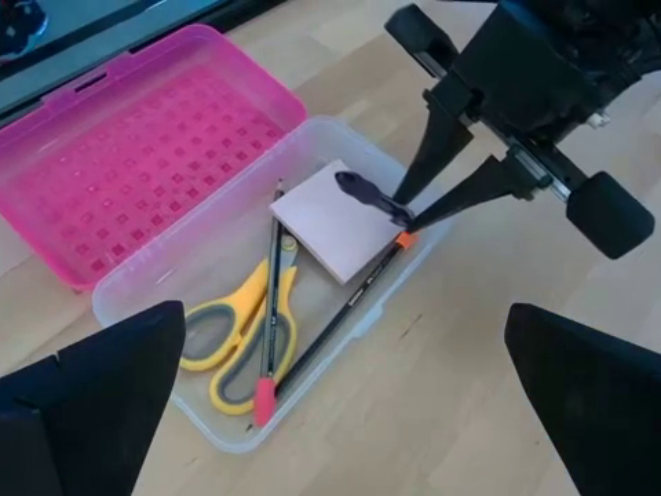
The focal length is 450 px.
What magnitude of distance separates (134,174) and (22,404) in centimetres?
30.0

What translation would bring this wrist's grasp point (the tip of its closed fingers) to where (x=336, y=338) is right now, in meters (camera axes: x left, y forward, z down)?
(0.000, 0.184, 0.039)

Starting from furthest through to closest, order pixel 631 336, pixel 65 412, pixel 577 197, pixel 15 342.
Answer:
pixel 631 336
pixel 15 342
pixel 577 197
pixel 65 412

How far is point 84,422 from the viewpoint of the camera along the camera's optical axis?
0.213ft

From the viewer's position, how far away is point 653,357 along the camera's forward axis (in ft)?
0.26

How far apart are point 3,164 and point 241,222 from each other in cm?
17.8

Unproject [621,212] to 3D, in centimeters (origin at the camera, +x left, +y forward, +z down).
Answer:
(-14.3, 22.7, -1.7)

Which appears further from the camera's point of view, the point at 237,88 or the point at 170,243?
the point at 237,88

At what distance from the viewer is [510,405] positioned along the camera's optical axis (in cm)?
28.8

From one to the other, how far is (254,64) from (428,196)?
0.19 meters

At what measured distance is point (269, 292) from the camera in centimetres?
29.0

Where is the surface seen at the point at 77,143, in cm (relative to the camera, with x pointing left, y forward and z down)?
(19.4, 33.0, -8.0)

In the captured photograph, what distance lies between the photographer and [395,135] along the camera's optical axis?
0.39 metres

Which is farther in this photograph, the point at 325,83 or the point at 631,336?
the point at 325,83

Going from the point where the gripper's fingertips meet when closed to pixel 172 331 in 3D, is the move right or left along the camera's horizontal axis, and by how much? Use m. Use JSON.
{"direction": "left", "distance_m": 0.038}

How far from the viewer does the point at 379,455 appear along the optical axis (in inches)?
10.31

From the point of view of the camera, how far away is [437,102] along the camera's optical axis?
0.27m

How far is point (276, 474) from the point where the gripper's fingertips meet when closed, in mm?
179

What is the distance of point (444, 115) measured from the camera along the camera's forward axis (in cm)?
27.3

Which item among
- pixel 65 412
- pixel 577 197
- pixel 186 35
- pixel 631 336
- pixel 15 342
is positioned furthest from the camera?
pixel 186 35

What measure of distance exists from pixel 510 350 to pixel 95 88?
35.2cm

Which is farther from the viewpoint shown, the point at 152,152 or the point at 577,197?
the point at 152,152

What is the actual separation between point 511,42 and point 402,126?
0.17m

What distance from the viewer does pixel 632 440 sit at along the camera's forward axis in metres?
0.07

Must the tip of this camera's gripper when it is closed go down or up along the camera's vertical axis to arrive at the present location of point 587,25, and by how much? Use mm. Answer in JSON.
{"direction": "up", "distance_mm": 121}

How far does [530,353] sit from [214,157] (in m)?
0.30

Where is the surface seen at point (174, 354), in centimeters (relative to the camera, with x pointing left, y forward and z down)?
(3.5, 9.8, 2.4)
